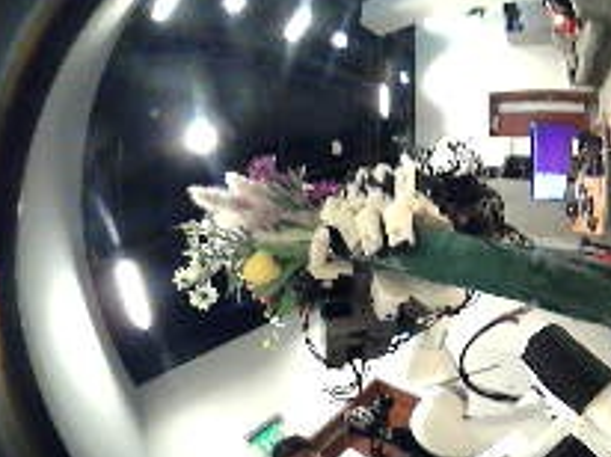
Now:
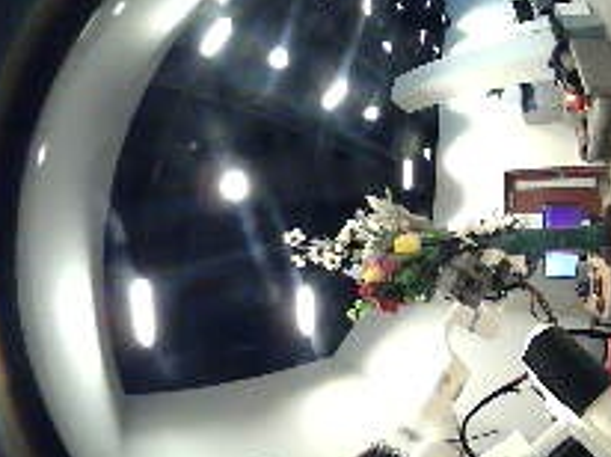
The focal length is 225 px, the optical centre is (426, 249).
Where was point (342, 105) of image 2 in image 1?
[306, 35]
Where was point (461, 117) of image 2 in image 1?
[439, 37]
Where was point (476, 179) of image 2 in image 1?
[456, 102]
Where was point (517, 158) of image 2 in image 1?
[501, 79]
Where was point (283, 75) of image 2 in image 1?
[240, 17]
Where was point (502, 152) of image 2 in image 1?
[485, 73]
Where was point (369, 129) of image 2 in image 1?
[338, 56]
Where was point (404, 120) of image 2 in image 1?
[377, 44]
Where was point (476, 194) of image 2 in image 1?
[456, 118]
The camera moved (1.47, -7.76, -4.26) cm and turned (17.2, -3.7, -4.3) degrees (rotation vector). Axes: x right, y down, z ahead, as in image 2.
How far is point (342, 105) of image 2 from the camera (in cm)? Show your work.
Match in image 1: (306, 35)
Lens distortion: too large to triangulate
Estimated depth ≈ 288.8 cm
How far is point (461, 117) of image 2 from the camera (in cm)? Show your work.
Match in image 1: (439, 37)
Lens distortion: too large to triangulate
Estimated depth ≈ 460.4 cm
